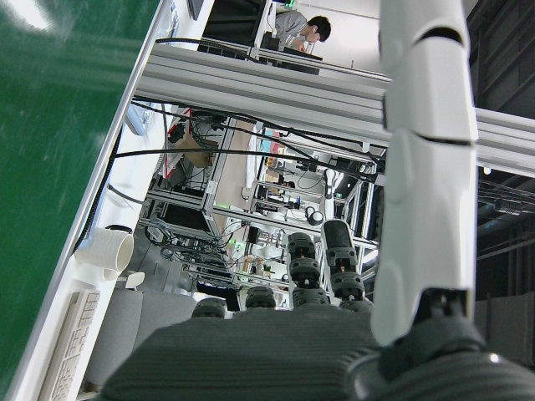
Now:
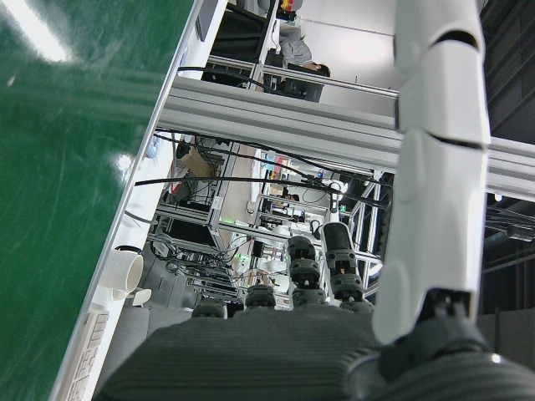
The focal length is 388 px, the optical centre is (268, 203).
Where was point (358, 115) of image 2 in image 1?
[348, 86]
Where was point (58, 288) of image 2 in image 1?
[29, 242]
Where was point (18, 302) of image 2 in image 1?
out of view
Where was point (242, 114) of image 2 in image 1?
[230, 83]
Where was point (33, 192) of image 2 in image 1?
out of view
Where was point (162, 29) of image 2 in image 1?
out of view
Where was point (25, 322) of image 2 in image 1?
out of view
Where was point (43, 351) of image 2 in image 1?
[13, 306]
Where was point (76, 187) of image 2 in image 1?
[45, 136]
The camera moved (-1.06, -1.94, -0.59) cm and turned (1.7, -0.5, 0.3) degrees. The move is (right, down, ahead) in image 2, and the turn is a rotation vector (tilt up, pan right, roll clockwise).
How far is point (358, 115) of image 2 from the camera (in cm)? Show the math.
Match in image 1: (348, 86)
Lens distortion: small
Corrected for the turn = (348, 86) rotated by (-1.7, 0.5, -0.3) degrees = (350, 98)
Parallax in y = 98 - 115 = -17 px
Pixels from centre = 98 - 203 = -105 px
Depth = (focal length * move down - pixels from centre * move ahead) / parallax = (388 * (-1.94) - (-105) * (-0.59)) / (-17) = (-752.72 - 61.95) / (-17) = -814.67 / (-17) = 47.9 cm
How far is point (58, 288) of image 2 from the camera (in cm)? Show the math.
Match in image 1: (29, 242)
Lens distortion: small
Corrected for the turn = (29, 242) rotated by (-1.7, 0.5, -0.3) degrees = (33, 255)
Parallax in y = 255 - 288 = -33 px
Pixels from centre = 255 - 203 = 52 px
Depth = (focal length * move down - pixels from centre * move ahead) / parallax = (388 * (-1.94) - 52 * (-0.59)) / (-33) = (-752.72 - (-30.68)) / (-33) = -722.04 / (-33) = 21.9 cm
